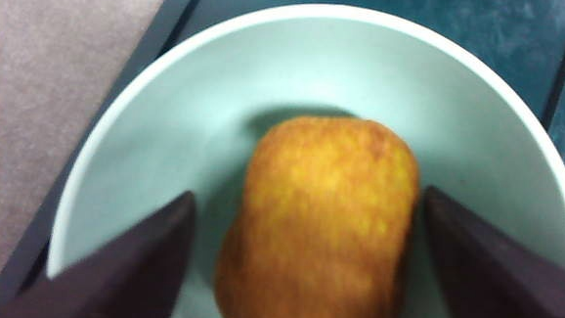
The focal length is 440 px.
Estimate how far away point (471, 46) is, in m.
0.173
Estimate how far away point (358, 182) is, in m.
0.113
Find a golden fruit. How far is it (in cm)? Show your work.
Location: (319, 226)
Edges: (239, 211), (404, 246)
Size in pixels = √((404 − 239)² + (246 − 211)²) = 169 px
True size ≈ 4.4 cm
Distance from the camera = focal length × true size / size in pixels = 440 × 4.4 / 169 = 11.5 cm
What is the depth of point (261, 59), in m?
0.134
